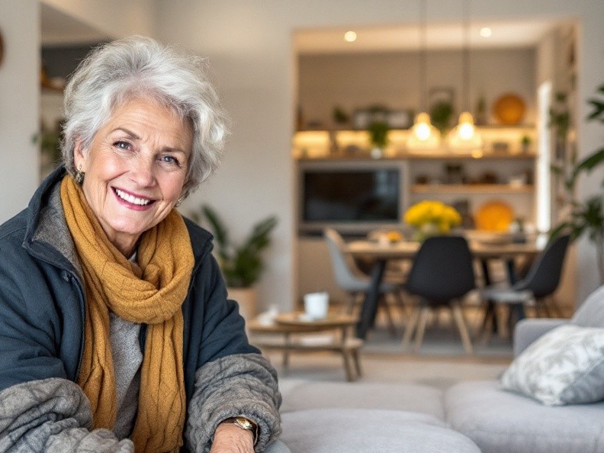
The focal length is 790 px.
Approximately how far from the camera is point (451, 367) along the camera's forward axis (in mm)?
5129

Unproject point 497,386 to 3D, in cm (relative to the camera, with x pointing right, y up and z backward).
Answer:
(69, -56, -279)

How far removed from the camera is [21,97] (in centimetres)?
450

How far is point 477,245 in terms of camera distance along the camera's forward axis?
20.6ft

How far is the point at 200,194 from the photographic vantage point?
24.4 ft

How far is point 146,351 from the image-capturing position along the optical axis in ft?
4.85

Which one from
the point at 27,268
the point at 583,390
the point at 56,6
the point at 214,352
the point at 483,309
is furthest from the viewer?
the point at 483,309

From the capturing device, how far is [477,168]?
32.5ft

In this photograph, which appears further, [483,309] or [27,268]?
[483,309]

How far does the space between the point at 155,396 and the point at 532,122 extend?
895 centimetres

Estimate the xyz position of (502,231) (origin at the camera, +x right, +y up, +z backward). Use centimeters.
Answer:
(241, -6, -959)

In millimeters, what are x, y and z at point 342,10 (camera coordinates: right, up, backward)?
(359, 1910, -7037)

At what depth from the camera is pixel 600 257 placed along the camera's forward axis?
638 cm

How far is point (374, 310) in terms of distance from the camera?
614cm

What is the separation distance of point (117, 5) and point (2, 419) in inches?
230

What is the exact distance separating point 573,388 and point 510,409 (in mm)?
202

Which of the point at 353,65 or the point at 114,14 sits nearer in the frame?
the point at 114,14

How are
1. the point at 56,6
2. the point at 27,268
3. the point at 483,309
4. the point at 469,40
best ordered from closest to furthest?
the point at 27,268, the point at 56,6, the point at 483,309, the point at 469,40

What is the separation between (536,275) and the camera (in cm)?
571

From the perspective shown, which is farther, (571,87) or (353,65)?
(353,65)

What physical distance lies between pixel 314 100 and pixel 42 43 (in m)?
4.16

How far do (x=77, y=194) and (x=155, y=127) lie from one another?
0.19m

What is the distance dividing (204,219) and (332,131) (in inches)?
119
